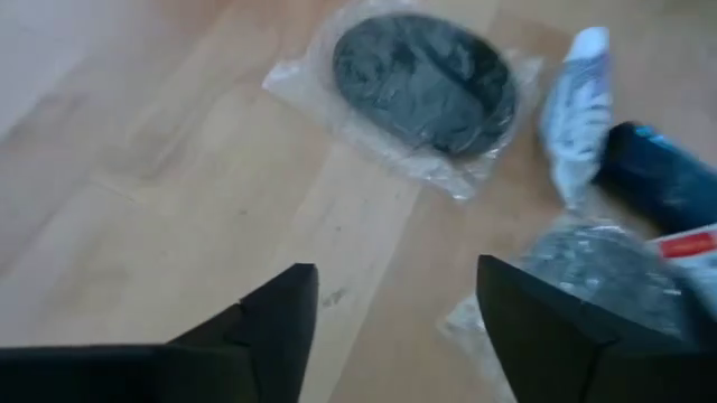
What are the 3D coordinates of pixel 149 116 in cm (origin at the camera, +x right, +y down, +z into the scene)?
(-10.4, -4.3, 17.7)

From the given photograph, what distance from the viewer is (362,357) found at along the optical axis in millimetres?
141

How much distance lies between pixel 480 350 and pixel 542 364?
76 millimetres

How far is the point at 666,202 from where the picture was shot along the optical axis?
155 millimetres

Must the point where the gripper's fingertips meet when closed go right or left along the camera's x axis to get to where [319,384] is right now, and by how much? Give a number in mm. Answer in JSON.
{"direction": "left", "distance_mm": 26}

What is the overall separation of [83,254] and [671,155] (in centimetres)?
25.3

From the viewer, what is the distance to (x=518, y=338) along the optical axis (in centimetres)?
8.2

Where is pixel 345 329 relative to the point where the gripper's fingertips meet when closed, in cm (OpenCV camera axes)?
(-1.6, 3.1, 3.5)

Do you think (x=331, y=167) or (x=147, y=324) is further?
(x=331, y=167)

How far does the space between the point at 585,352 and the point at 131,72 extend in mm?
221

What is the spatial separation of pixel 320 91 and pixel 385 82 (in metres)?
0.034

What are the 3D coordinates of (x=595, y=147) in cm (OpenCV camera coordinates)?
(10.3, -2.5, 15.8)

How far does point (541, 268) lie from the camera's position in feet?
0.497

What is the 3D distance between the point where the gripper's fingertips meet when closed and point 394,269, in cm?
4.6

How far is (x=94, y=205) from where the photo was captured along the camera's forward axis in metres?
0.159

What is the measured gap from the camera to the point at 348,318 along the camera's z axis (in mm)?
146

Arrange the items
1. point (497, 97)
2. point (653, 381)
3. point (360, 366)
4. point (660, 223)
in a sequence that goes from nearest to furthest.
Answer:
point (653, 381), point (360, 366), point (660, 223), point (497, 97)

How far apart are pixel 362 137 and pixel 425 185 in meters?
0.039

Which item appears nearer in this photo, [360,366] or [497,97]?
[360,366]

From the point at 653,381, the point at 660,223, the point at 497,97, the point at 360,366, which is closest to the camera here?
the point at 653,381

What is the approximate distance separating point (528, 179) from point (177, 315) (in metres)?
0.166

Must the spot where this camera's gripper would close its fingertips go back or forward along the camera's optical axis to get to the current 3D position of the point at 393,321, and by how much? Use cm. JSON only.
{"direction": "forward", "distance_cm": 3.7}

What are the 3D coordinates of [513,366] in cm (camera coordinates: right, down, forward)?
(3.6, 3.8, 8.5)

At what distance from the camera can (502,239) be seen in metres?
0.162

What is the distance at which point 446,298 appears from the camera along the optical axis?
0.495 ft

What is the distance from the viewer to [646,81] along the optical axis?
200 mm

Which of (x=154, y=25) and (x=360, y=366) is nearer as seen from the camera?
(x=360, y=366)
